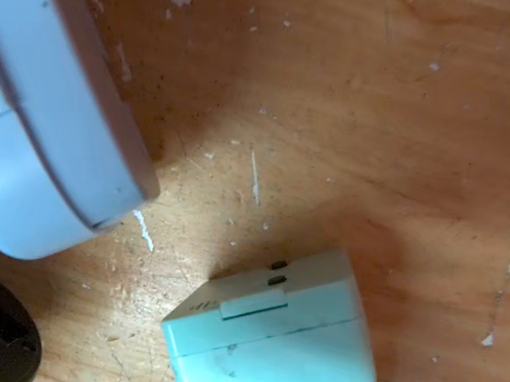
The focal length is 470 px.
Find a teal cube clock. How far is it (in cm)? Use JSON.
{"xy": [266, 335], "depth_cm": 13.9}
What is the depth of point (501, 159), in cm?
17.9
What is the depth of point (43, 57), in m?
0.10
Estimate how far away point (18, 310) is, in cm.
20.3
